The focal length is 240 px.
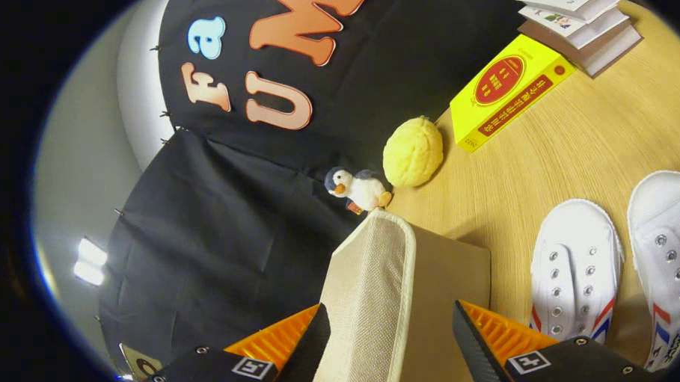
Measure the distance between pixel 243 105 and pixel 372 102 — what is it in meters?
0.586

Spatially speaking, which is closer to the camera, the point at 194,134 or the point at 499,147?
the point at 499,147

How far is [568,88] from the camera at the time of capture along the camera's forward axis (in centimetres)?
20.3

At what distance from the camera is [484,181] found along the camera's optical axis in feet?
1.108

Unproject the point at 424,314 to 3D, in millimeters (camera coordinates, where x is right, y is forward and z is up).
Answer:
(69, 180, -124)

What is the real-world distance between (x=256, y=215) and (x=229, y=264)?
1.001 feet

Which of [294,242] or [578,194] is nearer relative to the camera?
[578,194]

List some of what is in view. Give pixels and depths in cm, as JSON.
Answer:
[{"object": "wooden table", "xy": [574, 152], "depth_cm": 18.2}]

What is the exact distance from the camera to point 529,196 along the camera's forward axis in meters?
0.235

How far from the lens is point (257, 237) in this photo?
1.119 m

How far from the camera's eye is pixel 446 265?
221 mm

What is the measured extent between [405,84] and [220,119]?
92.3cm

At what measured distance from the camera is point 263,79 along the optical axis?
2.727 ft

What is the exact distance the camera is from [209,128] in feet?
3.962

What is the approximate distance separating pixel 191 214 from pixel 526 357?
133.2 centimetres

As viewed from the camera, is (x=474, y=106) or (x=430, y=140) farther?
(x=430, y=140)

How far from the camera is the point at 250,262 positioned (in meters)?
1.043

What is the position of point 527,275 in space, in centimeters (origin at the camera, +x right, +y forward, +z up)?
(19.3, 18.7, -10.1)
